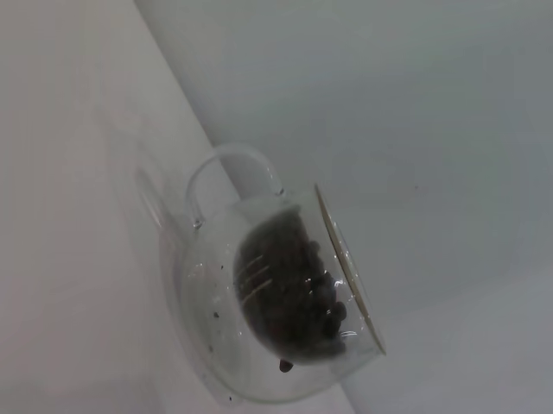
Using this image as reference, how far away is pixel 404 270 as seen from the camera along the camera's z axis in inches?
21.88

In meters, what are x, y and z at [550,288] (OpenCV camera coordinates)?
(0.305, 0.087, 0.580)

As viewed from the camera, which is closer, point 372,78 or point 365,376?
point 372,78

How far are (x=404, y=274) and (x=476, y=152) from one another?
147 mm

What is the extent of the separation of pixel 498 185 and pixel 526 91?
0.092 meters

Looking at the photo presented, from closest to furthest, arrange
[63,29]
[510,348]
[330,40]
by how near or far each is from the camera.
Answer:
[63,29], [330,40], [510,348]

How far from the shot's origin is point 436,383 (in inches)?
25.23

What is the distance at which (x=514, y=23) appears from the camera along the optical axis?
0.439 meters

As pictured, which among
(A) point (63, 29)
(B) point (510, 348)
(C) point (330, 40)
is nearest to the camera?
(A) point (63, 29)

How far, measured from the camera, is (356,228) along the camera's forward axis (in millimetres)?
525

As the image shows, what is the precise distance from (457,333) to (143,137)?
444 mm

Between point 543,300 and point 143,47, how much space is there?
1.622 feet

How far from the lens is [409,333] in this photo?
1.968 ft

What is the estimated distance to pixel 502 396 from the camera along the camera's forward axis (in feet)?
2.163

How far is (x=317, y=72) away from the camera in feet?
1.461

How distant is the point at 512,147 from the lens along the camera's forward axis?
1.622 feet

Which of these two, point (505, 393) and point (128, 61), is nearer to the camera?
point (128, 61)

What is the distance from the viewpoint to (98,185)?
249 millimetres

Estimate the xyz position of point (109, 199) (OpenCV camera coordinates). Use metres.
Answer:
(-0.077, -0.005, 0.253)

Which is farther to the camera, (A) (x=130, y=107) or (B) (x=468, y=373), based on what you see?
(B) (x=468, y=373)

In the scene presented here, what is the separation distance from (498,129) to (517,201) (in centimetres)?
8.3

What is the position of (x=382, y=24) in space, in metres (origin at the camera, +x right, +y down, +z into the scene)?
(0.091, -0.151, 0.431)

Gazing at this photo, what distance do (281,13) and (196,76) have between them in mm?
85
